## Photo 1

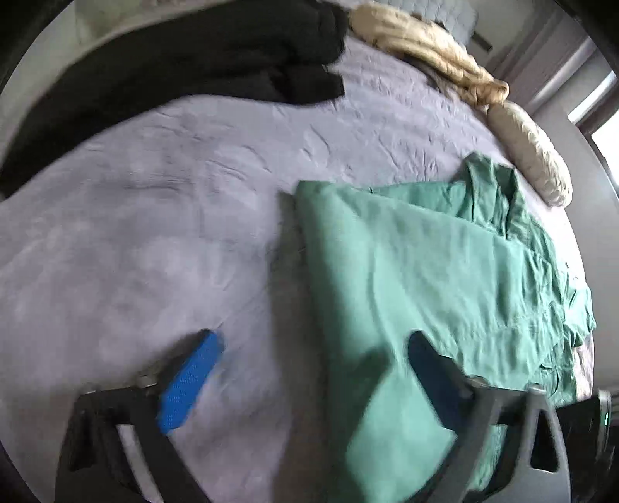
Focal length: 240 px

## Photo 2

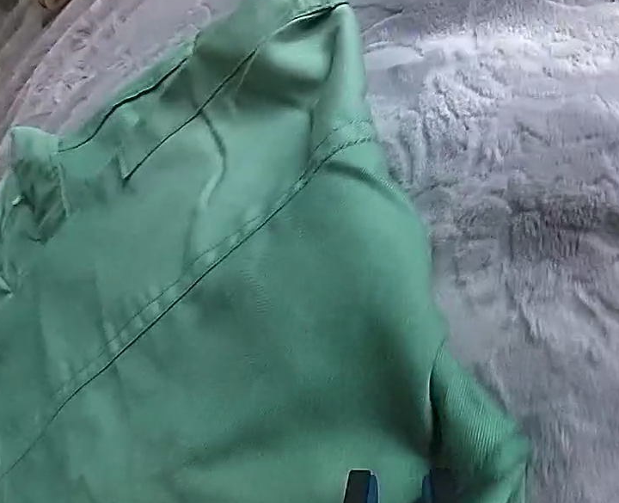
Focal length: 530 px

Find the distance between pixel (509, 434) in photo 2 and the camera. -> Around 10.9 cm.
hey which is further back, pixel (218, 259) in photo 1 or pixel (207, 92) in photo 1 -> That's pixel (207, 92) in photo 1.
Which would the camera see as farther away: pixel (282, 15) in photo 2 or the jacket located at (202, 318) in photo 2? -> Pixel (282, 15) in photo 2, I'd say.
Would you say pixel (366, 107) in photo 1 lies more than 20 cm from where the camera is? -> yep
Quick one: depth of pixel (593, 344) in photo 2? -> About 10.6 cm.
